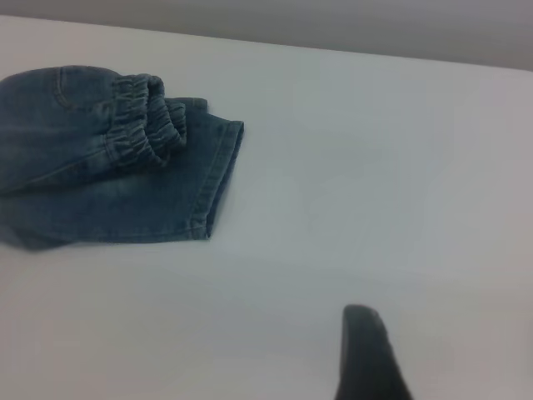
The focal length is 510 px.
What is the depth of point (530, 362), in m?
0.445
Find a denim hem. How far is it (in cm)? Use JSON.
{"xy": [202, 218], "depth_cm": 53.6}
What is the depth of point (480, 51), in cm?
75.9
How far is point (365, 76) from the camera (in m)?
0.711
